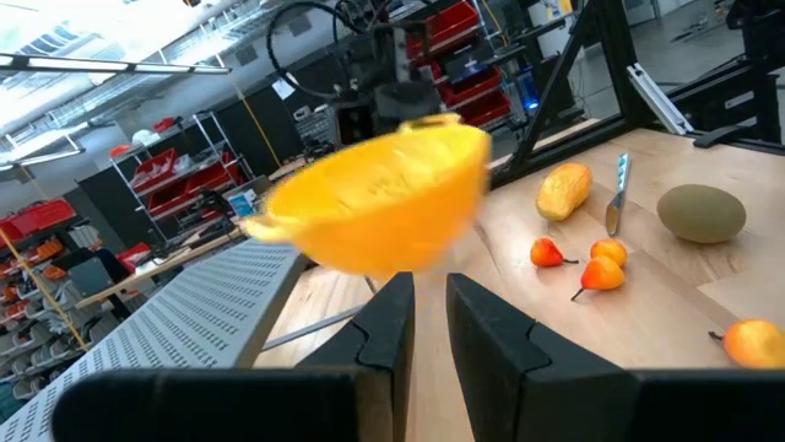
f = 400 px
### Estimate the straight-line distance from the gripper tips to the small red-orange toy pear located at <604, 275>. (Unit: millimetres)
About 307 millimetres.

### Along the approach axis, how far is the olive-green oval fruit located at <702, 213> ahead of the jaws? (Unit: millimetres)
About 234 millimetres.

### Would you need to slide right to line up with the olive-green oval fruit located at <702, 213>?
Yep.

